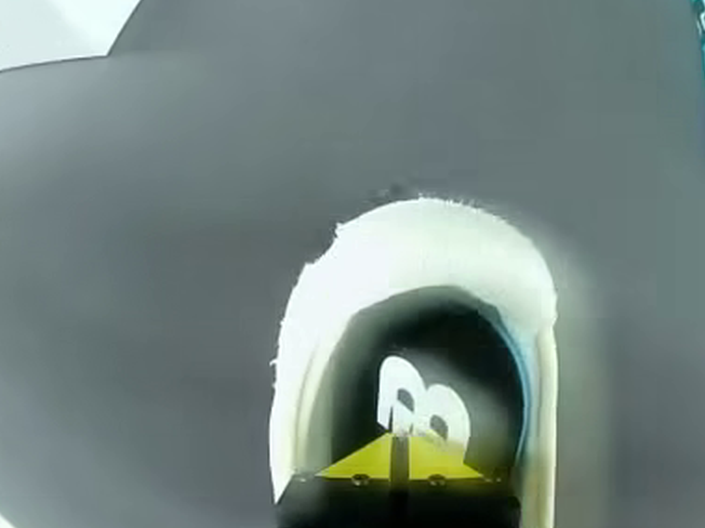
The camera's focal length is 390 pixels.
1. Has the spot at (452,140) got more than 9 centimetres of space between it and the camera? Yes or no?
Yes.
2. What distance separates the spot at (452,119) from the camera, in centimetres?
18.0
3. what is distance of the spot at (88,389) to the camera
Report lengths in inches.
7.1
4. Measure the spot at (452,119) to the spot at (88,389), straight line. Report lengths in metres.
0.246
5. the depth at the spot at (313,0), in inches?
7.6
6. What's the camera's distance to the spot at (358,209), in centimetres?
17.9
